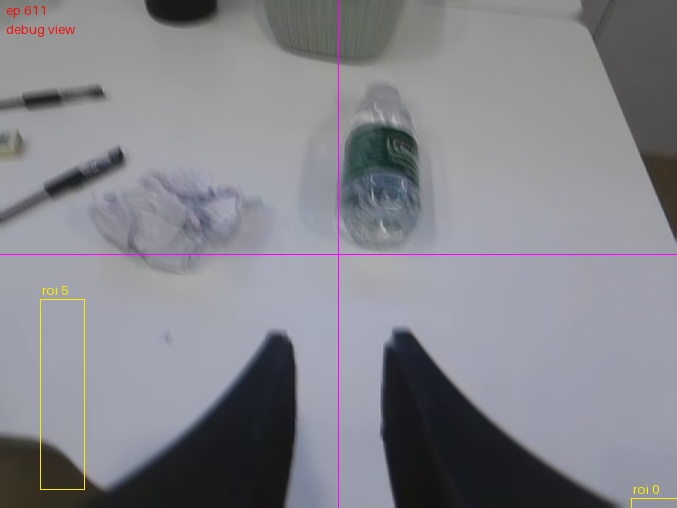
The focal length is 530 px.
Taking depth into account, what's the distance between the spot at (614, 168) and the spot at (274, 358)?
About 48.4 cm.
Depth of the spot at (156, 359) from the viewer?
About 35.4 cm.
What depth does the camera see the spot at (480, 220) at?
About 44.5 cm.
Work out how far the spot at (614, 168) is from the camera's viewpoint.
About 49.4 cm.
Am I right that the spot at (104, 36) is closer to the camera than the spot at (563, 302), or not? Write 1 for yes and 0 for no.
0
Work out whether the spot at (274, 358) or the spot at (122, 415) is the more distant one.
The spot at (122, 415).
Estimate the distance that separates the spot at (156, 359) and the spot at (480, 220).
About 27.1 cm.
